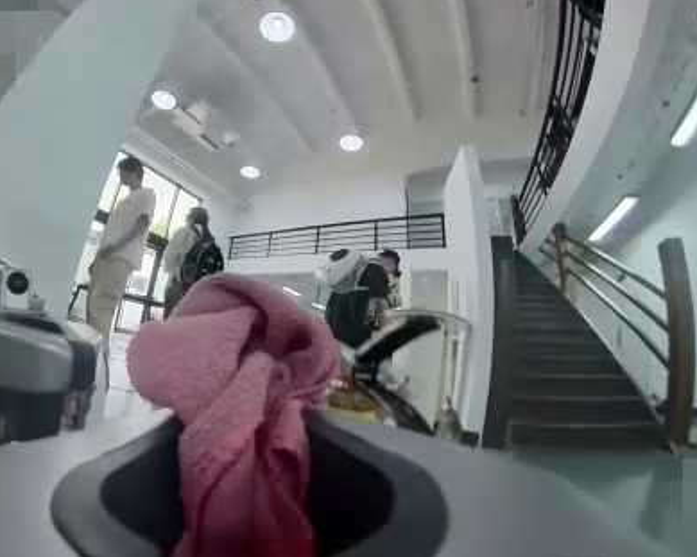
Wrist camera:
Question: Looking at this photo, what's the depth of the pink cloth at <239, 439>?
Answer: approx. 2.8 inches

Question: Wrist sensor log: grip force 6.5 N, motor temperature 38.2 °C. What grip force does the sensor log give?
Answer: The log gives a grip force of 6.5 N.

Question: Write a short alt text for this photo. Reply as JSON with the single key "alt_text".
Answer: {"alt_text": "Wrist-camera view of a pink cloth close to a gripper, with people standing in a bright, high-ceilinged room behind it"}

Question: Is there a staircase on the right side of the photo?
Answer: Yes, there is.

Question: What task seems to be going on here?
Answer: The gripper seems to be picking up or moving a soft pink cloth.

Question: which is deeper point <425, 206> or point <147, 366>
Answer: point <425, 206>

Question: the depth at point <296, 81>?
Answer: approx. 168.3 inches

